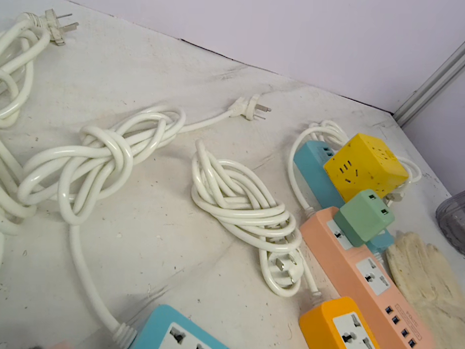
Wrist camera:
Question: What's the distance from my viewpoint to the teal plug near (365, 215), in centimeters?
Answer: Around 35.1 cm.

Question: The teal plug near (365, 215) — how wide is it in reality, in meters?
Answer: I'd put it at 0.051 m.

